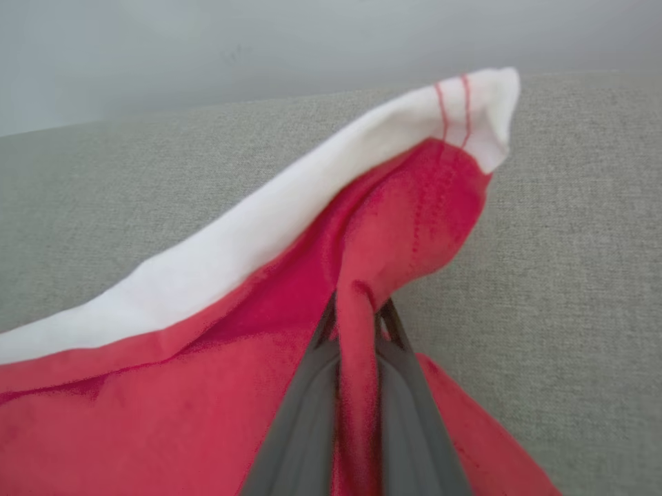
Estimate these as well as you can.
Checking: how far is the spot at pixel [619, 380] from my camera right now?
approximately 9.3 centimeters
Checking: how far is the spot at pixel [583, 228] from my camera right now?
approximately 11.7 centimeters
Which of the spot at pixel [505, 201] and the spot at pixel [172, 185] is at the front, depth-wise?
the spot at pixel [505, 201]
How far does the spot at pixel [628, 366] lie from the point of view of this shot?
approximately 9.3 centimeters
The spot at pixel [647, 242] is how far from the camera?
approximately 10.7 centimeters
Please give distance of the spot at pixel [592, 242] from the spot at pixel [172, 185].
approximately 21.1 centimeters
